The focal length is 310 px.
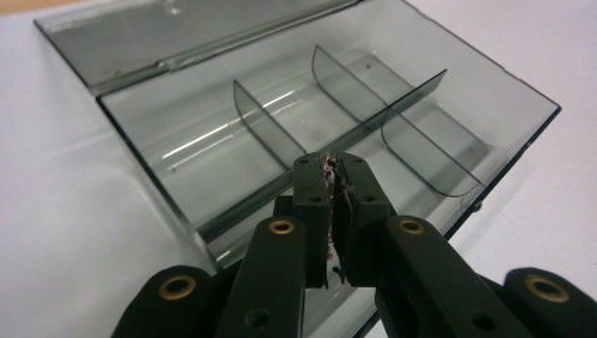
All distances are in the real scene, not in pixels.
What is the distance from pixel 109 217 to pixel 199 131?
0.198 ft

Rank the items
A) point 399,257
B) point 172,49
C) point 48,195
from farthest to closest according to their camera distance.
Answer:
point 172,49
point 48,195
point 399,257

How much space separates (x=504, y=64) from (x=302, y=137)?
0.661 ft

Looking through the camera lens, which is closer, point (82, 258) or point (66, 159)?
point (82, 258)

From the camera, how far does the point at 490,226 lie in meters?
0.167

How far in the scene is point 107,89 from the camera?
120 millimetres

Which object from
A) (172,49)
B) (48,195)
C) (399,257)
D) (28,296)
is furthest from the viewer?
(172,49)

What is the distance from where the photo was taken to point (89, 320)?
116 millimetres

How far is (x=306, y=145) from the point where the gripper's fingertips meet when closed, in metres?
0.063

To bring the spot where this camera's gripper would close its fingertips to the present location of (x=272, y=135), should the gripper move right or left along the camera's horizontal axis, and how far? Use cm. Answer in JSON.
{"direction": "left", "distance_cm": 2.3}

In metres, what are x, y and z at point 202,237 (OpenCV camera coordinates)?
(-0.043, 0.031, 0.137)

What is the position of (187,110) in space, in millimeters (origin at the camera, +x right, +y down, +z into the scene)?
(-62, -33, 172)

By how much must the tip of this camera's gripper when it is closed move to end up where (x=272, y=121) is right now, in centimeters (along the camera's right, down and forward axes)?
(-2.2, -3.1, 3.7)

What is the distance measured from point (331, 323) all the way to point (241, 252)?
4.9cm

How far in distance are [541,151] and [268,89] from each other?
188 mm

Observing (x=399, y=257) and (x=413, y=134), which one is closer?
(x=399, y=257)

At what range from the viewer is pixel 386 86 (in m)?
0.214

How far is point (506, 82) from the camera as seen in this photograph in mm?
171

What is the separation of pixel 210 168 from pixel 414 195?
111 mm

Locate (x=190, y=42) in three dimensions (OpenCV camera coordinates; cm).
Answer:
(-7.3, -8.6, 20.6)

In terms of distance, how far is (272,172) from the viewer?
16.0 cm

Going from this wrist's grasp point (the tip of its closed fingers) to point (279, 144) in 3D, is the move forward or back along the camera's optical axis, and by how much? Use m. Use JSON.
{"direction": "forward", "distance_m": 0.042}

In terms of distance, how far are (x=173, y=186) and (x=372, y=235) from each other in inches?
4.27

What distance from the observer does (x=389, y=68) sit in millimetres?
224

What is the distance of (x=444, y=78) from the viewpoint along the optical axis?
0.198 meters

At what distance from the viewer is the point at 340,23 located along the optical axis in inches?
7.84

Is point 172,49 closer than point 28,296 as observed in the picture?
No
